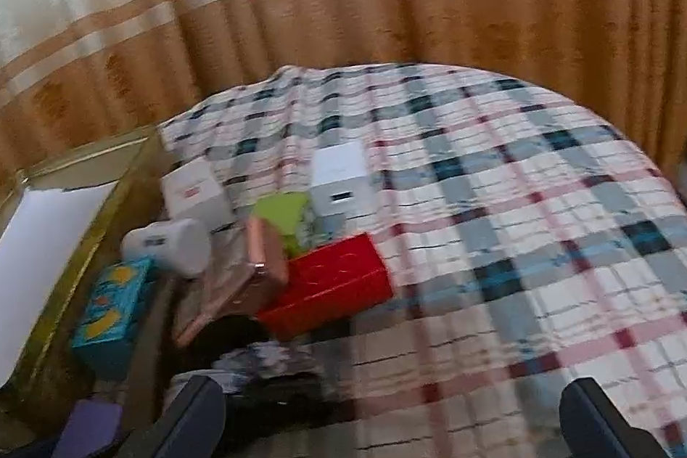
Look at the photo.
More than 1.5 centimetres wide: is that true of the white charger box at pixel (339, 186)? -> yes
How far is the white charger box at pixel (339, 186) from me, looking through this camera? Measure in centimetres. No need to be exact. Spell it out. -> twenty-seven centimetres
